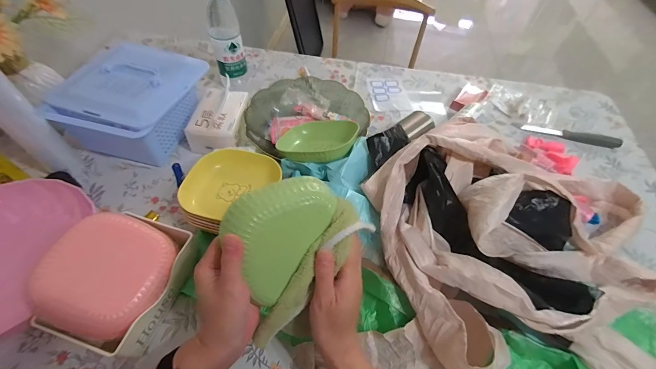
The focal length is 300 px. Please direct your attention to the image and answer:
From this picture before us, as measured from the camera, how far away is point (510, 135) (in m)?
0.674

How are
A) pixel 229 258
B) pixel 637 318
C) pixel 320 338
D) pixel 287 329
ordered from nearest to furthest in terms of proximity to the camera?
pixel 229 258
pixel 320 338
pixel 287 329
pixel 637 318

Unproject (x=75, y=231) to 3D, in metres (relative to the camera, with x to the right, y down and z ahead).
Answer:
(-0.302, 0.056, 0.358)

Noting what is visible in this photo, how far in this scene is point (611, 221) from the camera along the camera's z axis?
550 mm

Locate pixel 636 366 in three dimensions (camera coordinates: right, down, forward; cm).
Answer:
(39.9, 23.5, 39.1)

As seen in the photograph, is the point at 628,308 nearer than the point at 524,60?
Yes

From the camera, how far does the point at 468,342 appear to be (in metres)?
0.335

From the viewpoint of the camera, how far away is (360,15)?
2.467m

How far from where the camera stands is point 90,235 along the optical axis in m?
0.359

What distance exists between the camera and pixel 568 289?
0.411 meters

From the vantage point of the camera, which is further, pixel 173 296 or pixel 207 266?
pixel 173 296

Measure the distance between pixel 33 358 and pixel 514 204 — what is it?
2.183 ft

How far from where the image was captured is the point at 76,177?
1.782 feet

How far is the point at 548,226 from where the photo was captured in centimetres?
43.5

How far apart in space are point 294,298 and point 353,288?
2.54 inches

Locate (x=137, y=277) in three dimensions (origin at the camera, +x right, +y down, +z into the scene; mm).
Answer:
(-233, 113, 367)

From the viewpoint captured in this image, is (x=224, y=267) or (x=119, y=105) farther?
(x=119, y=105)

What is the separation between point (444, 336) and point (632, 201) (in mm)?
453

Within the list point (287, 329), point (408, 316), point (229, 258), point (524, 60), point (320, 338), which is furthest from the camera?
point (524, 60)

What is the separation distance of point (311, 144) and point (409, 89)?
1.076 ft

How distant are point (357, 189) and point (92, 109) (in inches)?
18.01

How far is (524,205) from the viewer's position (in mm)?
428

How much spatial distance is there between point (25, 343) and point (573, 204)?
767mm
